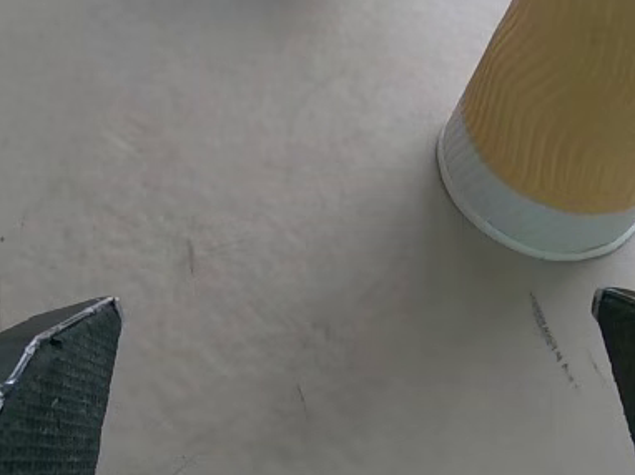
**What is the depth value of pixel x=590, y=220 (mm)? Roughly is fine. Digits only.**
191

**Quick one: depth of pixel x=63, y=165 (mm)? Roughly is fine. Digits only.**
201

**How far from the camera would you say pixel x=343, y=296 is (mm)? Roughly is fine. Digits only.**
181

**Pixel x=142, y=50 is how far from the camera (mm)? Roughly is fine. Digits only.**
234

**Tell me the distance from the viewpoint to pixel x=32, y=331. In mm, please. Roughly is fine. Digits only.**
81

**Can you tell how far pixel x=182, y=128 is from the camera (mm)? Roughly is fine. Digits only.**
213

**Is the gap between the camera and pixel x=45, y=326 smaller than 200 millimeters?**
Yes.

